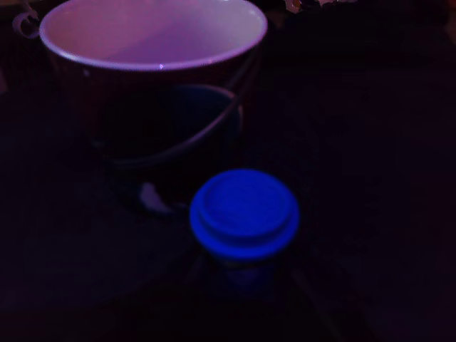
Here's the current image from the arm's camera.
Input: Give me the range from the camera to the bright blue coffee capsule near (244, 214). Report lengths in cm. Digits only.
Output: 10.4
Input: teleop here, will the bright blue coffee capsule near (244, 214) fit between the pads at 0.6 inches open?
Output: nope
